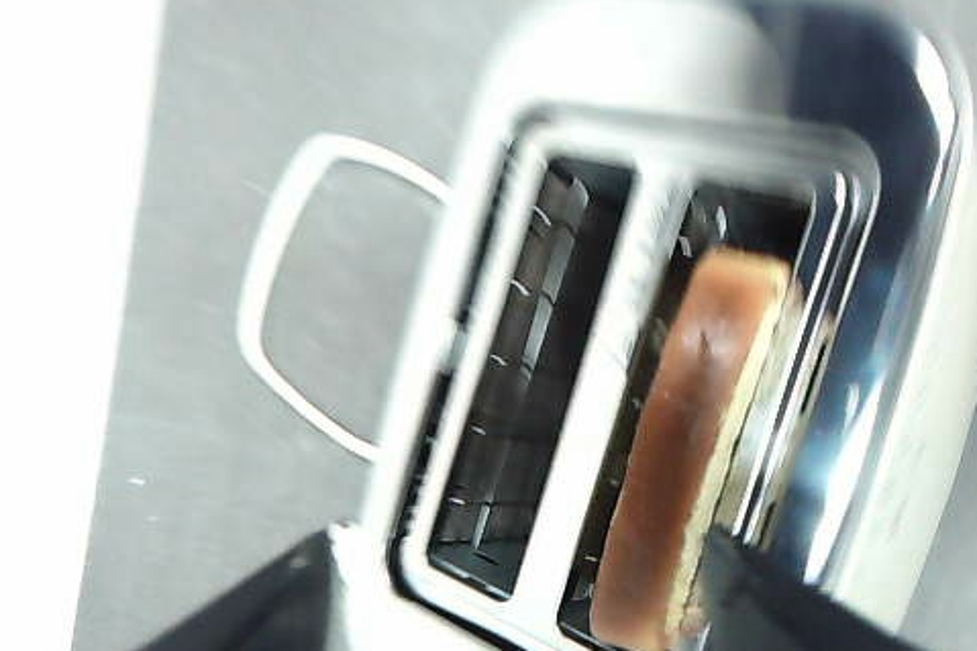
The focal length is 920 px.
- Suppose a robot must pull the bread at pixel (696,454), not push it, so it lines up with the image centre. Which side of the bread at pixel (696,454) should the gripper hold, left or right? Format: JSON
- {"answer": "left"}
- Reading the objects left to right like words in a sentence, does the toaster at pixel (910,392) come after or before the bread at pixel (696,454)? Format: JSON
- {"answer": "after"}
